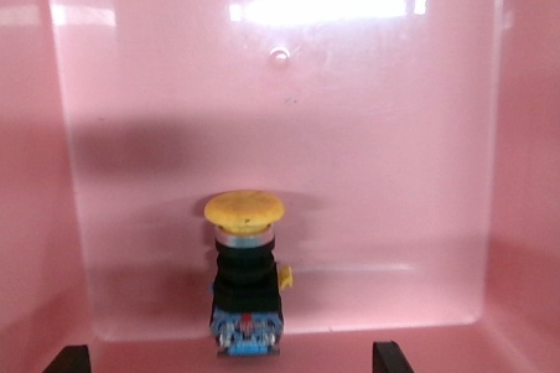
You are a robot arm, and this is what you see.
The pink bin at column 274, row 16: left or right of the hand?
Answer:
right
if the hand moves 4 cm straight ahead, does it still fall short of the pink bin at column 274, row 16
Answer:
yep
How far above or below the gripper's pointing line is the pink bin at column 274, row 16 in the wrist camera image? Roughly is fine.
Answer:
13 cm up
